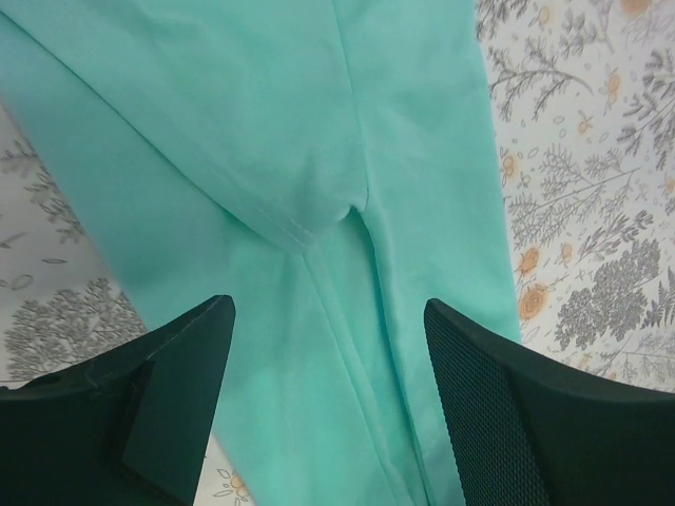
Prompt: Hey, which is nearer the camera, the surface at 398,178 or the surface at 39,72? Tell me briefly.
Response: The surface at 39,72, it seems.

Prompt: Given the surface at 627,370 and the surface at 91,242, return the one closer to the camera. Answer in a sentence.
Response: The surface at 91,242 is closer to the camera.

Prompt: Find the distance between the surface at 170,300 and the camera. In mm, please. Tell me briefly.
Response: Estimated at 203 millimeters.

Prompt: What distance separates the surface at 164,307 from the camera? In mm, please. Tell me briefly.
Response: Depth: 202 millimeters.

